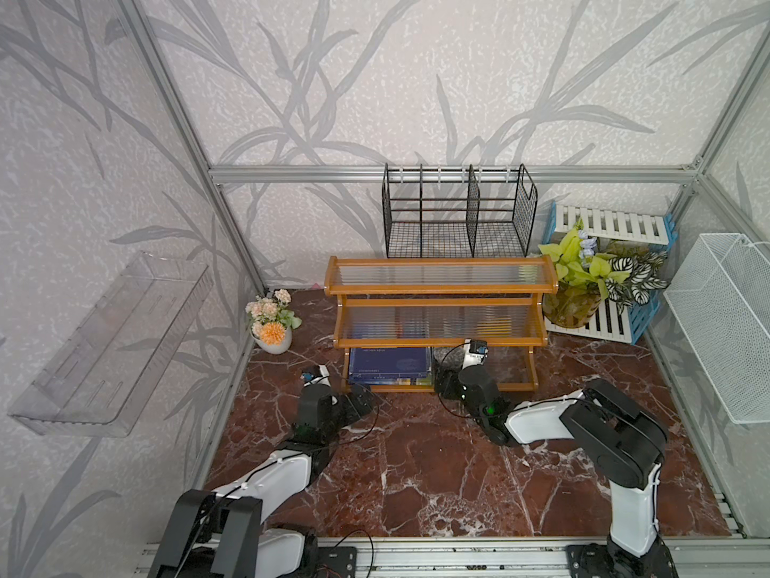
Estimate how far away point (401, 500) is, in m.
0.837
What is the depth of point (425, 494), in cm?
84.5
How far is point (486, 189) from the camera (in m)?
1.020
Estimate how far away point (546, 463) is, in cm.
88.8
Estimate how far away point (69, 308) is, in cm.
62.1
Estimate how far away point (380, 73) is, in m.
0.816
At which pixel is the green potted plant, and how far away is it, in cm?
(576, 298), 107.3 cm
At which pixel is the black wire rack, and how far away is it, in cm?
(430, 211), 107.1 cm
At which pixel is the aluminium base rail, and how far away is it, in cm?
(735, 562), 77.1 cm
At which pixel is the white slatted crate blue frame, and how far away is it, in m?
(611, 230), 0.987 m
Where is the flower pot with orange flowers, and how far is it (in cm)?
(272, 325), 99.7 cm
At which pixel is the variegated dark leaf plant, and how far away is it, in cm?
(641, 264), 91.3 cm
